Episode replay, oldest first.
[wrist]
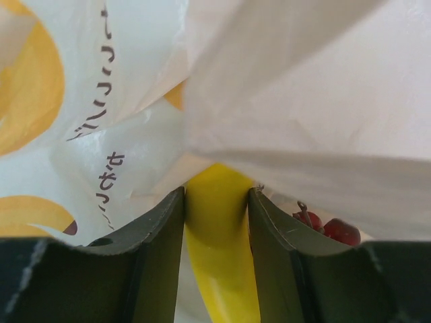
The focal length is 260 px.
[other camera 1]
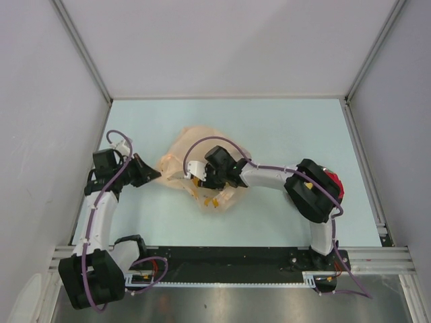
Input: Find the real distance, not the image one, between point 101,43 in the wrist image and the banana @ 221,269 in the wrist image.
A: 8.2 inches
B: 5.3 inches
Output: B
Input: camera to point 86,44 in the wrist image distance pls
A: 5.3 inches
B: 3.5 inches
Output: A
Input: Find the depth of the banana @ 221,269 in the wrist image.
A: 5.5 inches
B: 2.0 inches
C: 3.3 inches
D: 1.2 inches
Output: A
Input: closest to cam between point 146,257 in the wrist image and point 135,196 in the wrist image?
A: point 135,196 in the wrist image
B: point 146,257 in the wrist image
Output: B
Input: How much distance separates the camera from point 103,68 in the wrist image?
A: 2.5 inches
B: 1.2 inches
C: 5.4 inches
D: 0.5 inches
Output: C
